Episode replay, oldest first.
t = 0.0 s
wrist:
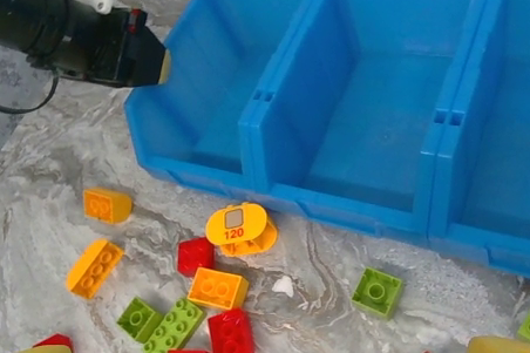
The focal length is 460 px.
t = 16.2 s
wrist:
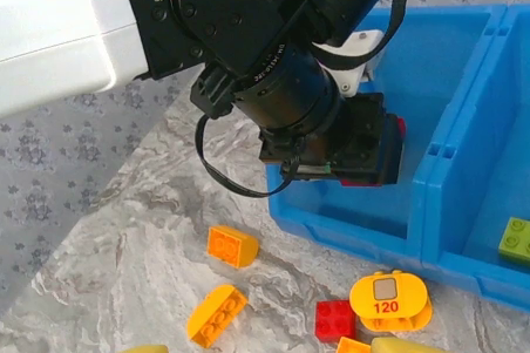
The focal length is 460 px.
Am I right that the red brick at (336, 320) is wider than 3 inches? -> no
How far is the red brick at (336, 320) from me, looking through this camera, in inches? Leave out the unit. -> 15.6
